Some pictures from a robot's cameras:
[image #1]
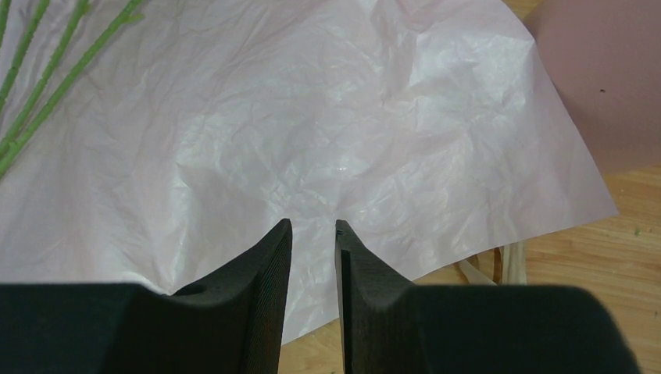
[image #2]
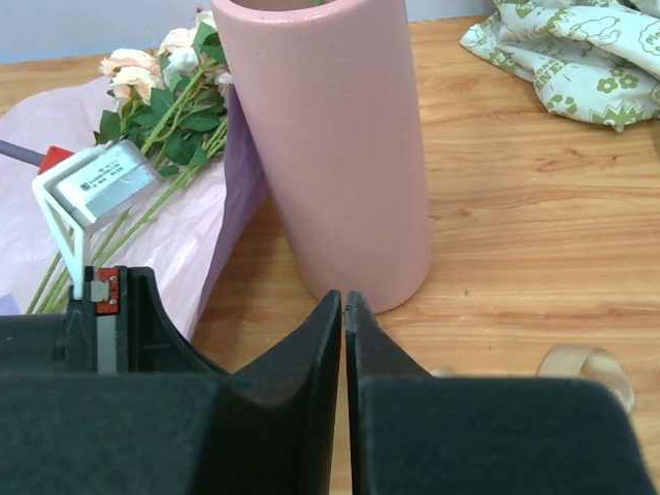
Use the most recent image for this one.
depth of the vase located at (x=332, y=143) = 24.3 centimeters
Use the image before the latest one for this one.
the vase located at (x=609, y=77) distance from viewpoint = 15.1 centimeters
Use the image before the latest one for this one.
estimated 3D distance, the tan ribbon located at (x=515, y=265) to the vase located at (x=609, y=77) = 11.9 centimeters
